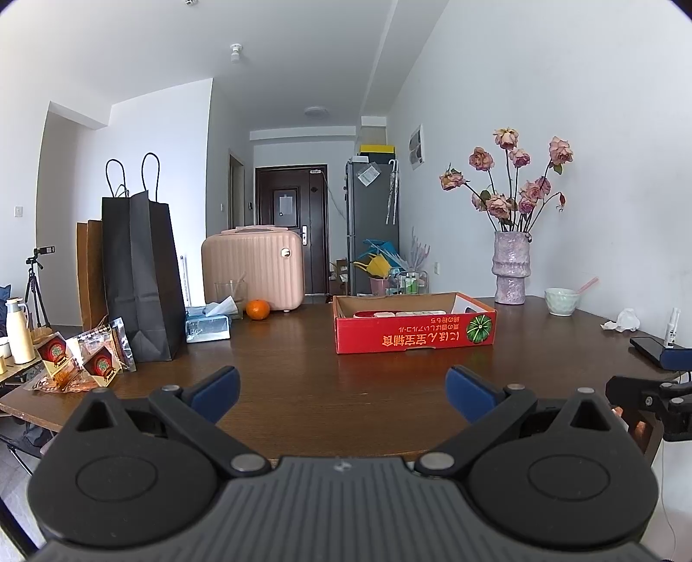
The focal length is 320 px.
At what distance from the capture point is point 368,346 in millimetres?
595

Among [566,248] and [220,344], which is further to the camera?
[566,248]

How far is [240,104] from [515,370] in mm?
4146

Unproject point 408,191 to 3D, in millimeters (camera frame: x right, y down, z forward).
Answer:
(627, -956, 3042)

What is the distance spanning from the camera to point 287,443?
1.062 ft

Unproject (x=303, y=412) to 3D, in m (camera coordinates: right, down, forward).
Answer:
(-0.052, 0.159, 0.393)

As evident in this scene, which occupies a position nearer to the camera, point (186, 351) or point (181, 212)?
point (186, 351)

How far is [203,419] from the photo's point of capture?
7.4cm

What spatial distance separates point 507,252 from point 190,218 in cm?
285.0

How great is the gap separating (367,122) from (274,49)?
6.104 feet

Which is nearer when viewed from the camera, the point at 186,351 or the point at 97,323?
the point at 97,323

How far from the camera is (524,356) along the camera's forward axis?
52.9cm

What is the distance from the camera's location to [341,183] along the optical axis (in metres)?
5.03

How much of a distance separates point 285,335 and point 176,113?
10.437 ft

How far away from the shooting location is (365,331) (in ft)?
1.93

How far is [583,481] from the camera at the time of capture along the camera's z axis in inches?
1.66

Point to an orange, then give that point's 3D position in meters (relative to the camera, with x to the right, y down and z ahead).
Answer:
[257,309], at (-0.229, 0.055, 0.839)

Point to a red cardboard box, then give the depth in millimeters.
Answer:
(415,335), 595 millimeters

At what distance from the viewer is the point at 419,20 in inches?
66.81
